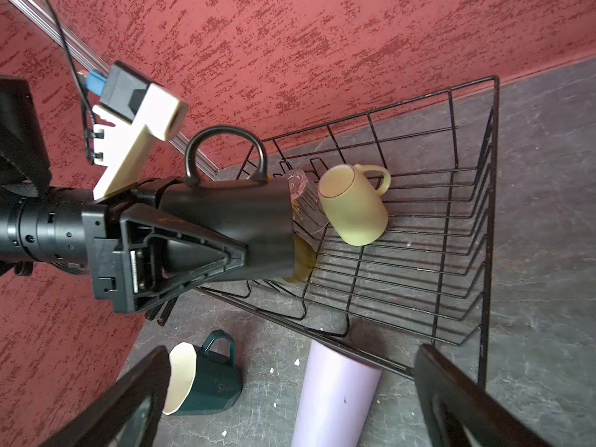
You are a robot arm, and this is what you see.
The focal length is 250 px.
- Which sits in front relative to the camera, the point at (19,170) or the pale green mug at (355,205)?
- The point at (19,170).
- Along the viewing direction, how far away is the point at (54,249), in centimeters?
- About 17.2 centimeters.
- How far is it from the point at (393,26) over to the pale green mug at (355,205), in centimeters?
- About 31.2 centimeters.
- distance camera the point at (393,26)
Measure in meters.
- About 0.425 meters.
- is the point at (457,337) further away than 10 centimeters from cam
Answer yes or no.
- Yes.
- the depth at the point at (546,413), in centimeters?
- About 24.3 centimeters.
